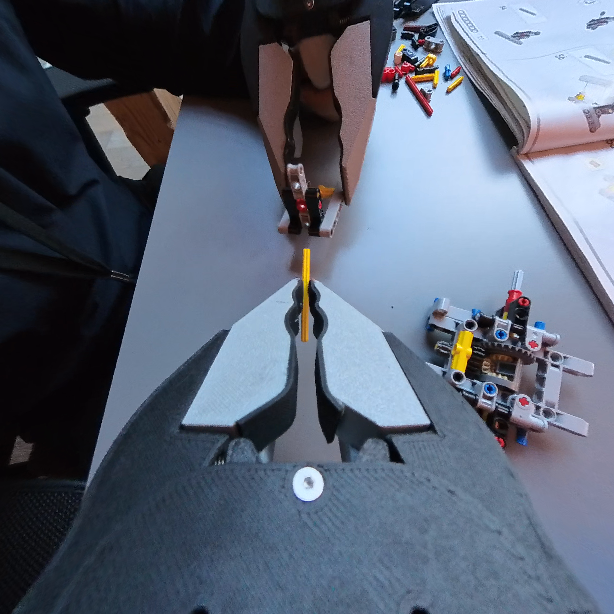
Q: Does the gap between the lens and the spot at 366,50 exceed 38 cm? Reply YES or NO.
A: NO
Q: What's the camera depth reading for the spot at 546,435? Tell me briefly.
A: Somewhere near 14.9 cm.
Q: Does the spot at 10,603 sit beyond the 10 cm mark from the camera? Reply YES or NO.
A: YES
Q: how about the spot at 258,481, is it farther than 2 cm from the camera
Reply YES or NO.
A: YES
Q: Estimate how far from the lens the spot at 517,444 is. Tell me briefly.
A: I'd estimate 14.9 cm.
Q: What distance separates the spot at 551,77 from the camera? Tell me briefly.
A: 22.9 cm.
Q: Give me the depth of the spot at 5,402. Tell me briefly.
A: I'd estimate 23.2 cm.
